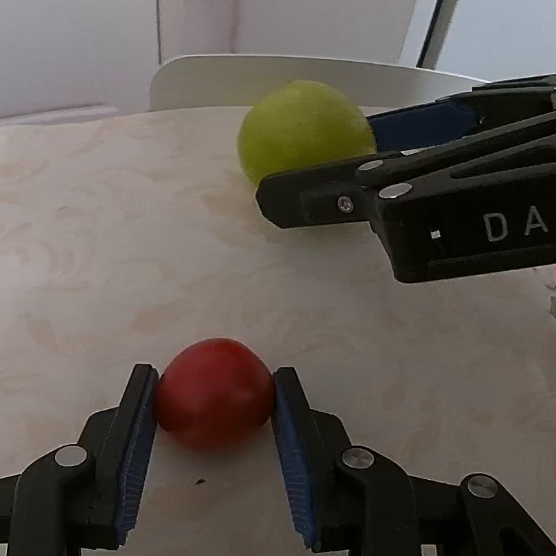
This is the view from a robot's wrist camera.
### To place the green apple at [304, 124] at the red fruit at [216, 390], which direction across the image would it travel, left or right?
left

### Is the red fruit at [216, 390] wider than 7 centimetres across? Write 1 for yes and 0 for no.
0

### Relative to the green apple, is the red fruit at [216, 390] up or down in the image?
down

